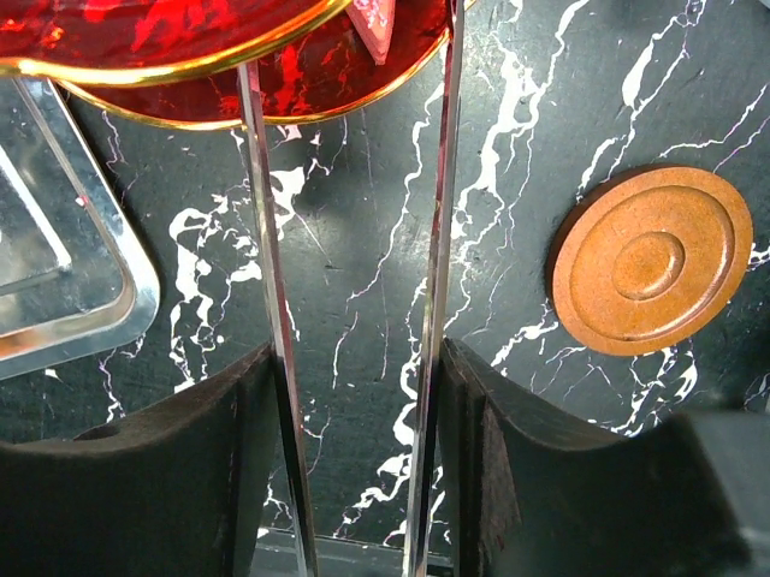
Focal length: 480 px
(1) Is the brown saucer at pixel (647, 259) to the left or right of the gripper in the image?
Solution: Right.
(2) Someone wants to drag the silver tray at pixel (78, 279) to the brown saucer at pixel (647, 259). Do they drag it right or left in the picture?
Solution: Right.
